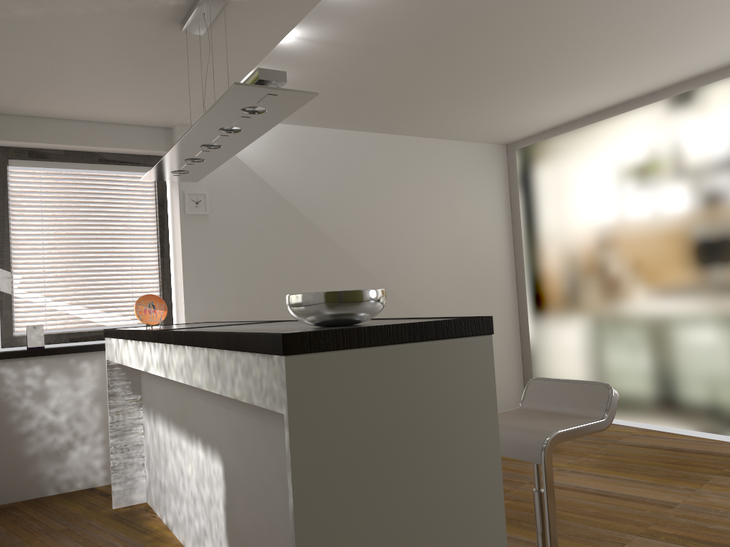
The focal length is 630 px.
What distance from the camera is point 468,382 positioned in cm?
179

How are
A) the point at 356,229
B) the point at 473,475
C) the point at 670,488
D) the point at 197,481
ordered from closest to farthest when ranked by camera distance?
the point at 473,475, the point at 197,481, the point at 670,488, the point at 356,229

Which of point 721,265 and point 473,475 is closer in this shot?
point 473,475

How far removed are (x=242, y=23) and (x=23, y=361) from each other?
2795 mm

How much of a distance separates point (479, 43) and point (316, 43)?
101 cm

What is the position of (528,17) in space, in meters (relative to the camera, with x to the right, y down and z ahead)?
(0.93, -1.45, 3.58)

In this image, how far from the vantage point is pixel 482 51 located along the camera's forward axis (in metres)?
4.04

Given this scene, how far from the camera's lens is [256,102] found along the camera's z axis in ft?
7.91

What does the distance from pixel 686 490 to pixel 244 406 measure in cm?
274

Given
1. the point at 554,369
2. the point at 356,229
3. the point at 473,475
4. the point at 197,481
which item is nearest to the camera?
the point at 473,475

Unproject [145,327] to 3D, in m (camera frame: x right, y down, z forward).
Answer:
(-1.40, 0.34, 4.02)

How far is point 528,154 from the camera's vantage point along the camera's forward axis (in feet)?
20.7

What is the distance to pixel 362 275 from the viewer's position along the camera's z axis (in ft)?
18.5

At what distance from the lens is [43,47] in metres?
3.38

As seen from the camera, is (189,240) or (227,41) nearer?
(227,41)

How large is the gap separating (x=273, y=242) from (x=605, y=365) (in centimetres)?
310

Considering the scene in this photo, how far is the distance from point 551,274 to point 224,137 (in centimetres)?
410

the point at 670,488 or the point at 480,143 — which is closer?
the point at 670,488

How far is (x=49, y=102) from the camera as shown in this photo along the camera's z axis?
422 cm

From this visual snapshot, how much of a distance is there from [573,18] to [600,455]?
296 centimetres

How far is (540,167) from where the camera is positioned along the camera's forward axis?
6191mm

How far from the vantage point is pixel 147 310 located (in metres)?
3.55

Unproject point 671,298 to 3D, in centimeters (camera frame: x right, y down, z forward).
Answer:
(244, 20, 503)
